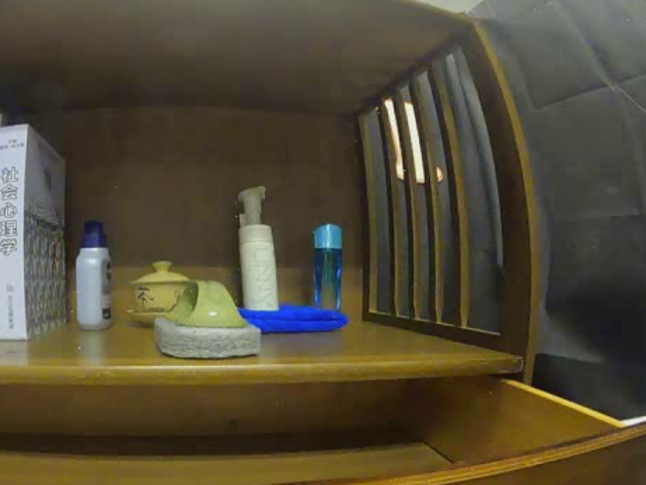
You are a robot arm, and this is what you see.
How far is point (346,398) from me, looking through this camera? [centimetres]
46.4 cm
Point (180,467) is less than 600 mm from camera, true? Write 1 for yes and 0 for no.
1
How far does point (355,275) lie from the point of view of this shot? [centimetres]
69.4 cm
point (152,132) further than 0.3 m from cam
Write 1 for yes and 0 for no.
1
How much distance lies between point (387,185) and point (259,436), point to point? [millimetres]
404 mm
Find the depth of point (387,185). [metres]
0.629 m
